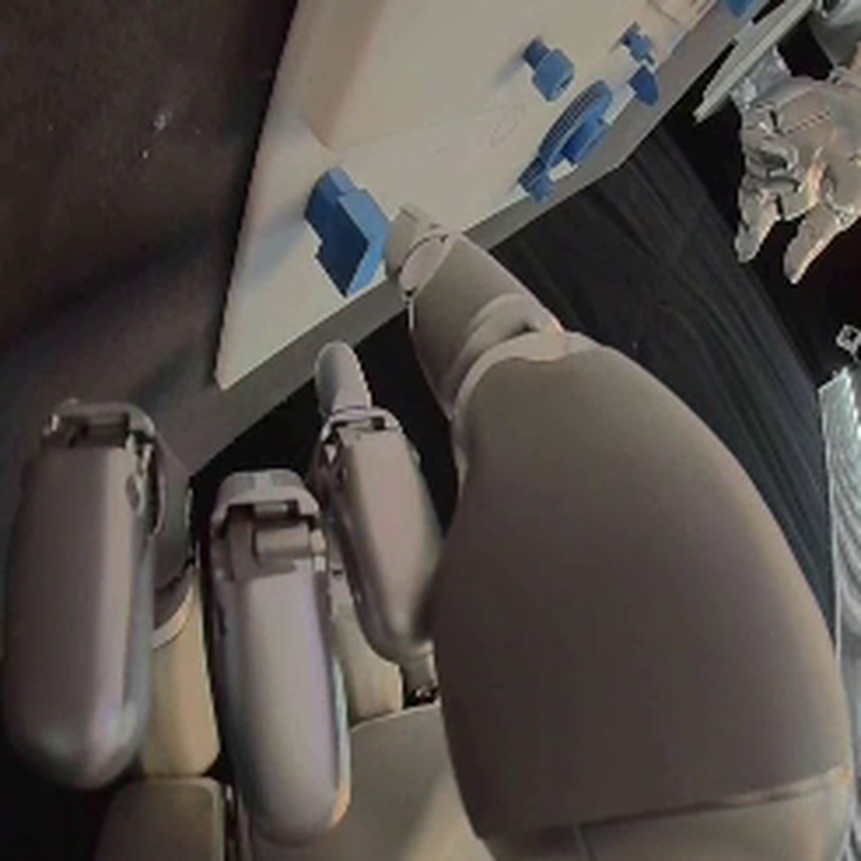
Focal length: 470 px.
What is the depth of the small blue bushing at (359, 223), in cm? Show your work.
Real span ≈ 1.9 cm
Edge pixels: (324, 241), (383, 211)
Span in pixels = √((383 - 324)² + (241 - 211)²) = 66 px
Distance = focal length · real span / span in pixels = 470 · 1.9 / 66 = 13.5 cm
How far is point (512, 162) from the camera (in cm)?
26.8
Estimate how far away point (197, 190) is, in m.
0.098
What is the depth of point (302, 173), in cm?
11.8
